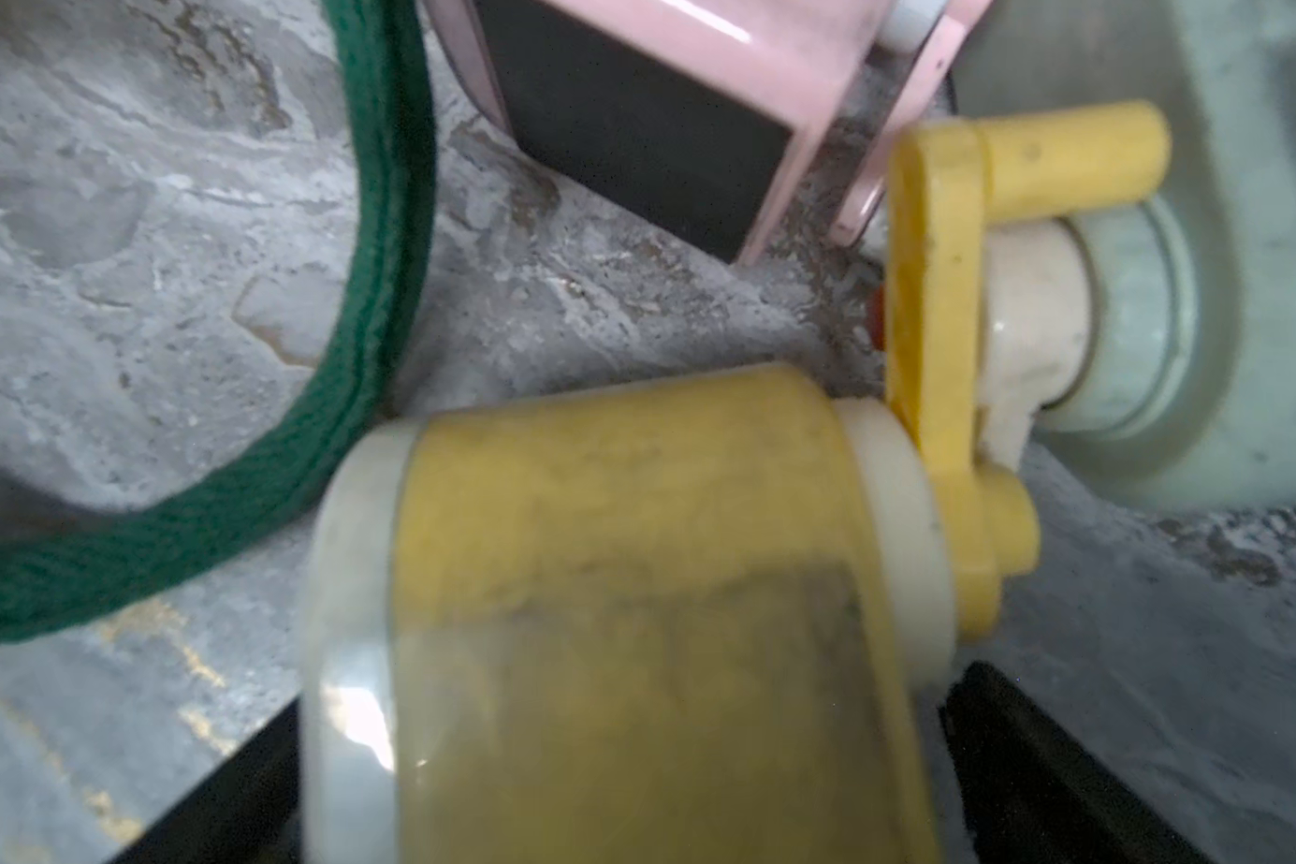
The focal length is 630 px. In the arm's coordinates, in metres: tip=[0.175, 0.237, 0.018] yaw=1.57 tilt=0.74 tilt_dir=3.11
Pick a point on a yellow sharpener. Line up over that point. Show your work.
Yellow sharpener: at (620, 536)
Going straight down, the gripper lands at: (675, 711)
Error right in the image ≈ -0.007 m
Error up in the image ≈ 0.024 m
Image right, in the arm's axes = (cos(yaw), sin(yaw)) = (cos(1.57), sin(1.57)) = (0.001, 1.000)
Image up, in the arm's axes = (-sin(yaw), cos(yaw)) = (-1.000, 0.001)
Move = error right · image right + error up · image up = -0.007 · (0.001, 1.000) + 0.024 · (-1.000, 0.001) = (-0.024, -0.007) m
Goal = tip + move = (0.175, 0.237) + (-0.024, -0.007) = (0.151, 0.230) m
Distance to move = √((-0.024)² + (-0.007)²) = 0.025 m
Already lined up (within 0.02 m)? 0.025 ≥ 0.02, so no
